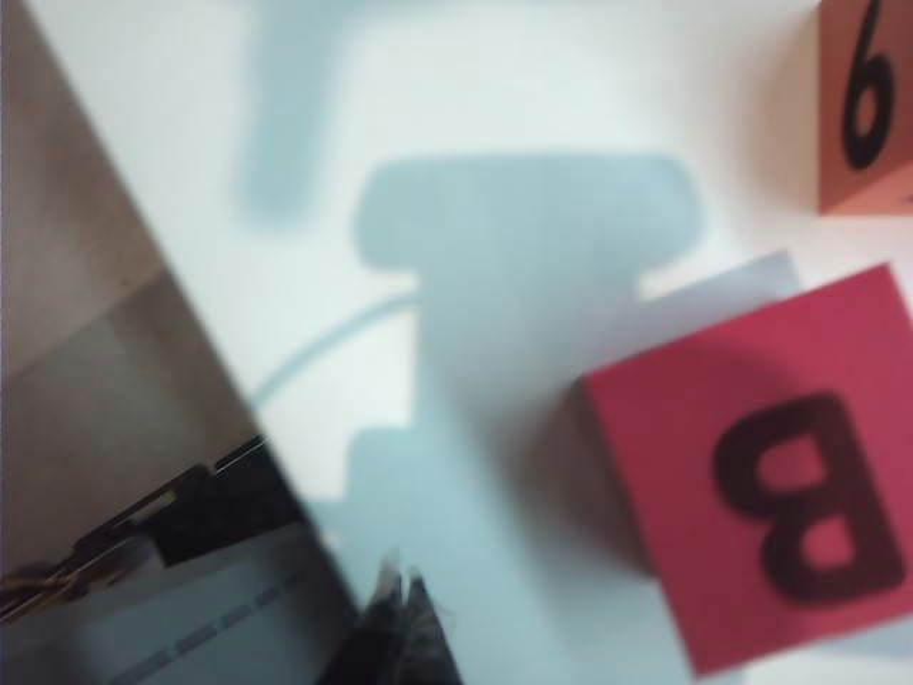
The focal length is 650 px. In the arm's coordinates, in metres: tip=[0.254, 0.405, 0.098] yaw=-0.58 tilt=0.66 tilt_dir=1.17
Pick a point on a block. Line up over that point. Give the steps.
Block: pixel (759, 431)
Where the gripper would land: (467, 518)
Gap right in the picture ≈ 0.052 m
Gap up in the picture ≈ 0.025 m
Picture right, in the arm's axes = (cos(yaw), sin(yaw)) = (cos(-0.58), sin(-0.58)) = (0.836, -0.548)
Picture up, in the arm's axes = (-sin(yaw), cos(yaw)) = (0.548, 0.836)
Move = gap right × picture right + gap up × picture up = 0.052 × (0.836, -0.548) + 0.025 × (0.548, 0.836) = (0.057, -0.008) m
Goal = tip + move = (0.254, 0.405) + (0.057, -0.008) = (0.311, 0.397) m
Distance to move = √(0.057² + (-0.008)²) = 0.058 m
Lined up to begin with (within 0.02 m)? 0.058 ≥ 0.02, so no
